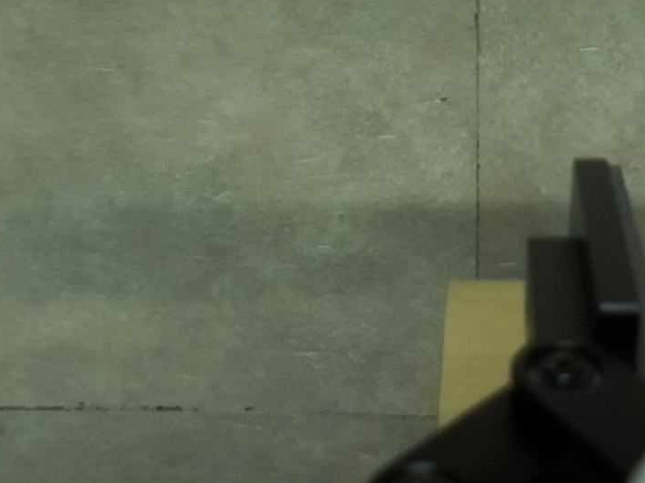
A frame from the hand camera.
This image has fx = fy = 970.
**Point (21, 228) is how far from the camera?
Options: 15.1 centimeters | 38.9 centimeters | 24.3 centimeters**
38.9 centimeters

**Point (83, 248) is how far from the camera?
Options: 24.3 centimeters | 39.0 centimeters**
39.0 centimeters

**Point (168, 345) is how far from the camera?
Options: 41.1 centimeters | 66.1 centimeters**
41.1 centimeters

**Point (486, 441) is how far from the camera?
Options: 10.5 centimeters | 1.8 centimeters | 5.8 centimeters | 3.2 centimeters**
10.5 centimeters

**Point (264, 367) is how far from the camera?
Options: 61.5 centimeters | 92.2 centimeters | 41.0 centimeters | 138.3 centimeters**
41.0 centimeters

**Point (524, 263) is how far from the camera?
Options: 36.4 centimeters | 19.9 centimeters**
36.4 centimeters

